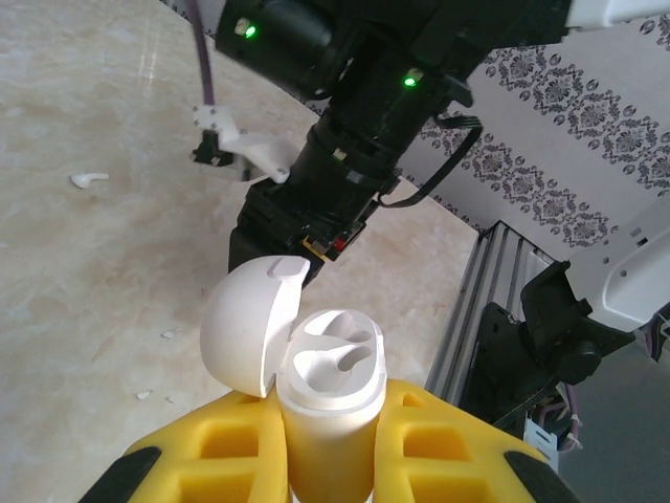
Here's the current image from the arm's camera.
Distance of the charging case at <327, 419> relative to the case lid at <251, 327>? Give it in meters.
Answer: 0.020 m
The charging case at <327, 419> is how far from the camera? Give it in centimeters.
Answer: 6.9 cm
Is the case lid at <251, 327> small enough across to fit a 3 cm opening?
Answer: Yes
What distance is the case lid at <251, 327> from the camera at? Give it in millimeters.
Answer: 69 mm
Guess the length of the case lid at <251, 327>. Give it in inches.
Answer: 1.1 in
